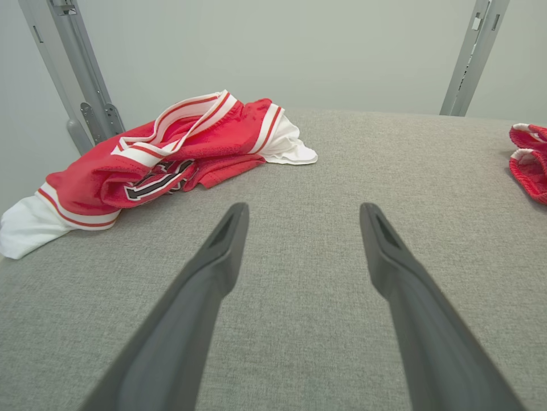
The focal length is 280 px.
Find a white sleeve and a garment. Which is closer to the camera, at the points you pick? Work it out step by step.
White sleeve: at (33, 224), depth ≈ 24.5 cm
Garment: at (215, 136), depth ≈ 30.6 cm
Comparison: 24.5 < 30.6
Closer to the camera: white sleeve
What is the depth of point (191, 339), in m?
0.063
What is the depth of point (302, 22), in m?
0.667
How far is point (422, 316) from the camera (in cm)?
6.4
